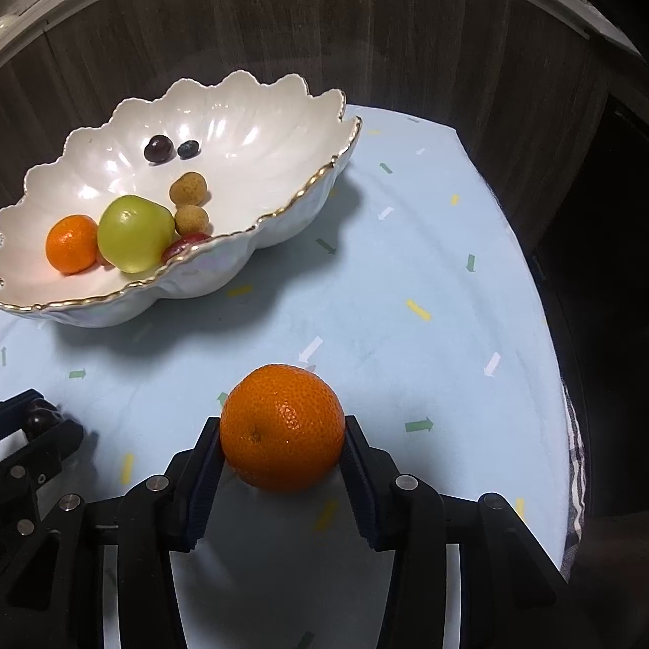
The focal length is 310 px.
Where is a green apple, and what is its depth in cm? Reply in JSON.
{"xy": [136, 228], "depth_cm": 14.8}
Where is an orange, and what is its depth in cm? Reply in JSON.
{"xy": [282, 422], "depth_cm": 9.5}
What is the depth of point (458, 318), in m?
0.15
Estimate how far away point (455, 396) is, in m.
0.13
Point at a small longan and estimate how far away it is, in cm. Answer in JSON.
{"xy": [191, 219], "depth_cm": 17.5}
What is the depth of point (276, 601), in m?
0.10
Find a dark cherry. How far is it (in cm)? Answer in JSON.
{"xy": [158, 150], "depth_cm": 23.4}
